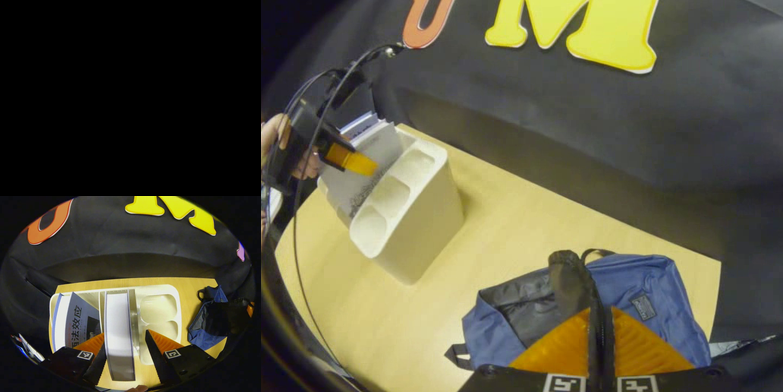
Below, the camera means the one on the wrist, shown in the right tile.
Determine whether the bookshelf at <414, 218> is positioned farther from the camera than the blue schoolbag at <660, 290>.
Yes

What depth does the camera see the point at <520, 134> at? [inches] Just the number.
20.2

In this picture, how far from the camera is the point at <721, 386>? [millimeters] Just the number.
35

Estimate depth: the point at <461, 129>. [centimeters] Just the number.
65.6

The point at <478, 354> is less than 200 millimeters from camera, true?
No

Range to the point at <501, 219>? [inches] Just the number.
21.8

